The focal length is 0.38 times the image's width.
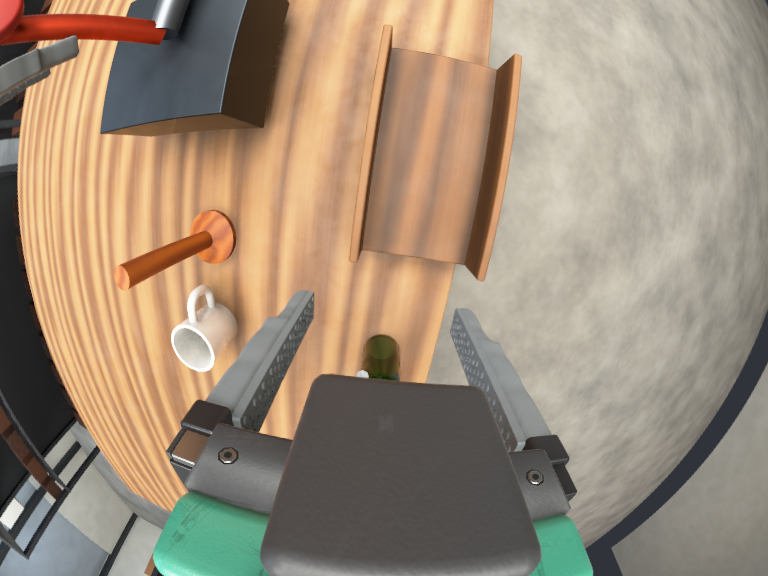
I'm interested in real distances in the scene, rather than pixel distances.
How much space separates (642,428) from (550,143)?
8.162 ft

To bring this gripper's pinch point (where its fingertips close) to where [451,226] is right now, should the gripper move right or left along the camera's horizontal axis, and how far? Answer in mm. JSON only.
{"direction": "right", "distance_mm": 70}

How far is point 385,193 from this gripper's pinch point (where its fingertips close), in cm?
15.8

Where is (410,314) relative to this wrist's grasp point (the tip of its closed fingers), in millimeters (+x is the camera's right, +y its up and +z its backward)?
(32, -18, -189)

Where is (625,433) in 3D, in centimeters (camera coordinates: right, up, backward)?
(199.8, -120.4, -163.1)

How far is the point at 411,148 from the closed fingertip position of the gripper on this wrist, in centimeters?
18.2

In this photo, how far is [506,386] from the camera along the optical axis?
0.324 ft

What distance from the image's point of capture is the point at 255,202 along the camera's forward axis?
309mm

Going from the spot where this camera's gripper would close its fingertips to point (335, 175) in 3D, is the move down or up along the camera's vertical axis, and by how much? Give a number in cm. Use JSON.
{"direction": "up", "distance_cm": 13.6}

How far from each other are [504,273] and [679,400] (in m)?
2.48

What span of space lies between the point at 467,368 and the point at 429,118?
0.24 meters

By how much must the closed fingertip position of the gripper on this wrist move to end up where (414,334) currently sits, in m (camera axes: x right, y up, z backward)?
(0.039, -0.044, -0.199)

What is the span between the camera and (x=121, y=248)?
0.33m

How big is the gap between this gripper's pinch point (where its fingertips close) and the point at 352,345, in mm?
218

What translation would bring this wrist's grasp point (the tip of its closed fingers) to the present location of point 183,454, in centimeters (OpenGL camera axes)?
(-4.9, -2.7, 11.6)

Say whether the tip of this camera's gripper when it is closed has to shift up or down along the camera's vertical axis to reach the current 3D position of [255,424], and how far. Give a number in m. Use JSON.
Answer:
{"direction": "down", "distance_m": 0.029}

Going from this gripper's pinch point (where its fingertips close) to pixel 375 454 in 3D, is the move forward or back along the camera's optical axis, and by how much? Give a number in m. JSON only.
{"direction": "back", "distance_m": 0.134}

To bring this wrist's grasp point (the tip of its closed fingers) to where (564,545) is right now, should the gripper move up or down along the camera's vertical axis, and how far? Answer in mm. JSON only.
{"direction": "down", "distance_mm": 35}

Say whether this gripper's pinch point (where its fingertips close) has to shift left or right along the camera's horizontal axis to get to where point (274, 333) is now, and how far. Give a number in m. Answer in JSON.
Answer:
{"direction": "left", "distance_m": 0.045}

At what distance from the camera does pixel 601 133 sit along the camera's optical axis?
0.93 metres
